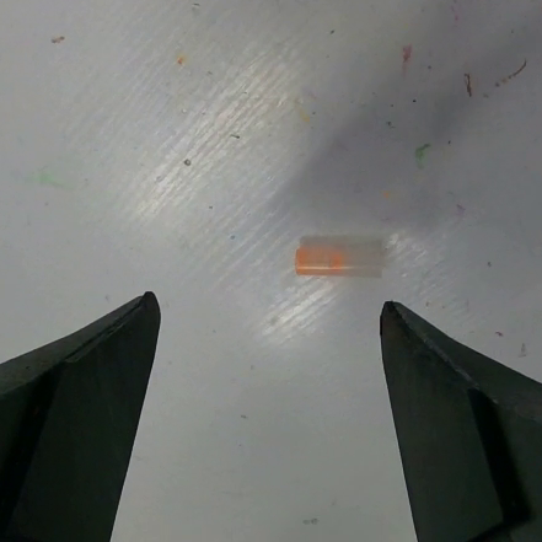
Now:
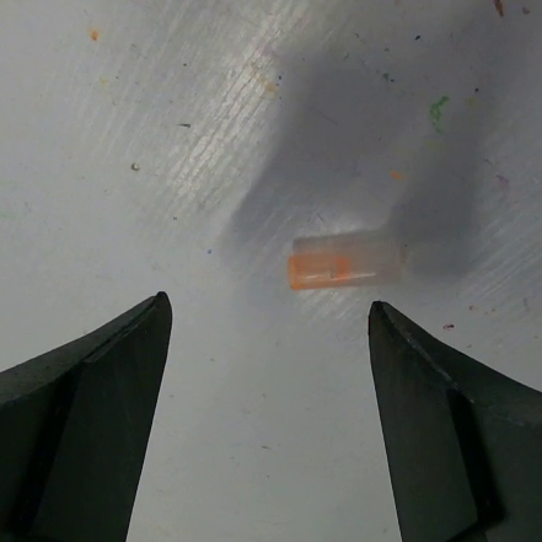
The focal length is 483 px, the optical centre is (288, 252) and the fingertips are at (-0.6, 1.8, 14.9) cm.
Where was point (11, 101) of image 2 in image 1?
[98, 97]
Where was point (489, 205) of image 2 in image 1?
[449, 226]
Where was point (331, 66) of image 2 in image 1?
[352, 111]
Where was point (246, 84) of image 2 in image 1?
[288, 113]
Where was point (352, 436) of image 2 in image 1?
[321, 410]
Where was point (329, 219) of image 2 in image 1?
[332, 222]
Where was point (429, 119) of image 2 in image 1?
[414, 158]
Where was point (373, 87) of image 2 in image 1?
[379, 130]
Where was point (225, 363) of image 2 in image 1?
[225, 335]
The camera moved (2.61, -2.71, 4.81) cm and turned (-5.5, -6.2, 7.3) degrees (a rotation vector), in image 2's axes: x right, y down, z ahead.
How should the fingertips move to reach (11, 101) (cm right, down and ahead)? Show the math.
Same point in image 1: (98, 97)
Lens distortion: small
With the camera's turn undone = (98, 97) rotated by (5.5, 6.2, -7.3) degrees = (130, 74)
Parallax in x = 130 - 11 = 119 px
Pixels from centre = 130 - 288 = -158 px
Depth = (focal length · move right - pixels from centre · move ahead) / parallax = (483 · 2.61 - (-158) · 4.81) / 119 = (1260.63 - (-759.98)) / 119 = 2020.61 / 119 = 17.0 cm
Right of the camera ≈ -9.9 cm
Down from the camera ≈ -5.4 cm
Offset = (right, down, depth) - fingertips = (-9.9, -5.4, 17.0) - (-0.6, 1.8, 14.9) = (-9.3, -7.2, 2.1) cm
If I closed now, would that point be between the fingertips? no
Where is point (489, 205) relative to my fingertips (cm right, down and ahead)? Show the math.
Same point in image 1: (449, 226)
Lens distortion: small
With the camera's turn undone = (449, 226) rotated by (5.5, 6.2, -7.3) degrees = (504, 152)
Parallax in y = 152 - 205 = -53 px
Pixels from centre = 152 - 252 = -100 px
Depth = (focal length · move down - pixels from centre · move ahead) / parallax = (483 · (-2.71) - (-100) · 4.81) / (-53) = (-1308.93 - (-481)) / (-53) = -827.93 / (-53) = 15.6 cm
Right of the camera = (x - centre x) · depth / focal length = (489 - 288) · 15.6 / 483 = 6.5 cm
Down from the camera = (y - centre y) · depth / focal length = (205 - 252) · 15.6 / 483 = -1.5 cm
Offset = (right, down, depth) - fingertips = (6.5, -1.5, 15.6) - (-0.6, 1.8, 14.9) = (7.1, -3.3, 0.7) cm
If I closed now, would that point be between the fingertips? no
